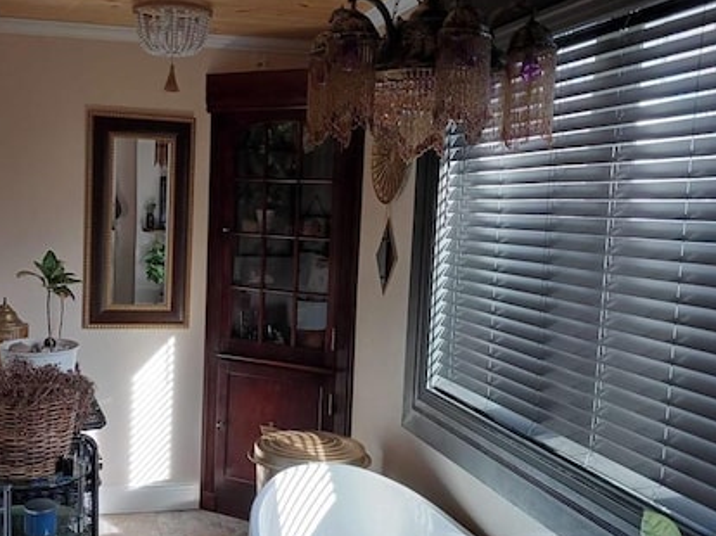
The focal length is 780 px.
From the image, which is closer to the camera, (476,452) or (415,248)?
(476,452)

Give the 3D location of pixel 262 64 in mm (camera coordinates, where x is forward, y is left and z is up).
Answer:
(3851, 480, 1010)

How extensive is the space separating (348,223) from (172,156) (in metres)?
0.96

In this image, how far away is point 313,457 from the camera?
294 centimetres

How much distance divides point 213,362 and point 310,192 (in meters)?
0.99

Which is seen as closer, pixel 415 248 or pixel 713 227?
pixel 713 227

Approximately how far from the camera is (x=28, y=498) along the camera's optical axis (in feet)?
9.37

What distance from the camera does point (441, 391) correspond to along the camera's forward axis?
9.14 feet

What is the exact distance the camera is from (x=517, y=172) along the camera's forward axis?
94.1 inches

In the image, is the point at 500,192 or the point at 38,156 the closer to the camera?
the point at 500,192

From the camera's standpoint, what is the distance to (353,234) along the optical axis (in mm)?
3532

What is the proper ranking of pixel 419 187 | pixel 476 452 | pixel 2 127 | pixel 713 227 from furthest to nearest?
1. pixel 2 127
2. pixel 419 187
3. pixel 476 452
4. pixel 713 227

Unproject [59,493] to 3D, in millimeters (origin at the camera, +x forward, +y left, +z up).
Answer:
(2951, 1170, -886)

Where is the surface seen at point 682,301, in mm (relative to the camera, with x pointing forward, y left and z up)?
(1717, -694, -73)

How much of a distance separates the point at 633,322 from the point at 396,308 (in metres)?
1.34

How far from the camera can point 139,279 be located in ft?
12.4

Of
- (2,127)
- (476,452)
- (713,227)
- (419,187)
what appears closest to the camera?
(713,227)

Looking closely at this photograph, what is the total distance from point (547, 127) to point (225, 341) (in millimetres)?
2435

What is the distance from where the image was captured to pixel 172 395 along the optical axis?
3898 mm

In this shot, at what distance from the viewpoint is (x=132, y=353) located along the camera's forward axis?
3796 millimetres

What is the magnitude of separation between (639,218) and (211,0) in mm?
1984

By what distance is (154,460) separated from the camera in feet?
12.8

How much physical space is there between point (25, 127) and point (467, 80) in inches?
101
